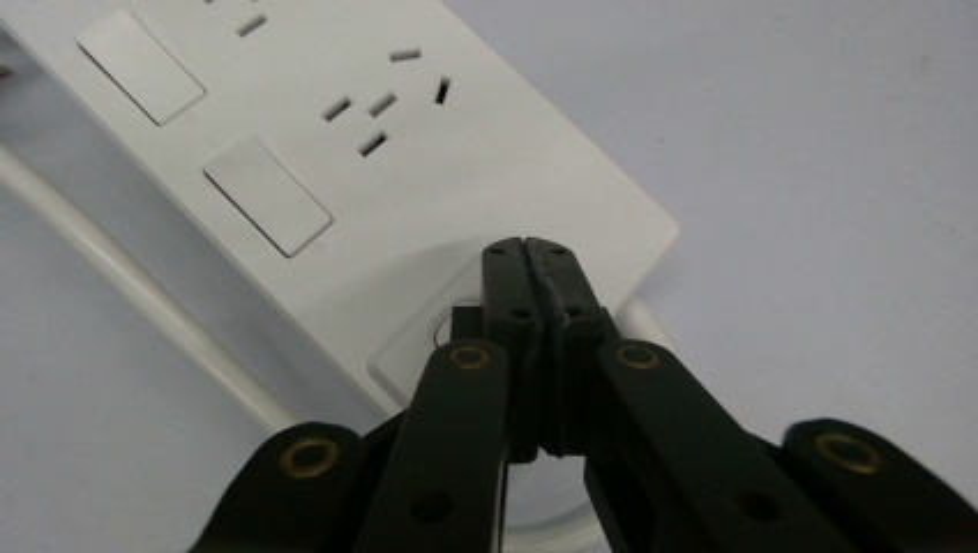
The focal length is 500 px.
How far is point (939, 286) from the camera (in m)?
0.167
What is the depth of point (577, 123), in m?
0.161
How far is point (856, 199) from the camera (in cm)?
17.1
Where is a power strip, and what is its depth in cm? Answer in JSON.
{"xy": [344, 137], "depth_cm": 12.2}
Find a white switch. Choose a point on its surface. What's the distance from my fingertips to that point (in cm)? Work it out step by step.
Where the fingertips would meet: pixel (531, 310), depth ≈ 11.4 cm
White switch: pixel (116, 40), depth ≈ 11.9 cm
Ahead = object depth - fingertip depth = 11.9 - 11.4 = 0.5 cm
Right of the fingertips ≈ -9.9 cm
Down from the fingertips ≈ -6.4 cm
Distance = √(ahead² + right² + down²) = √(0.5² + (-9.9)² + (-6.4)²) = 11.8 cm
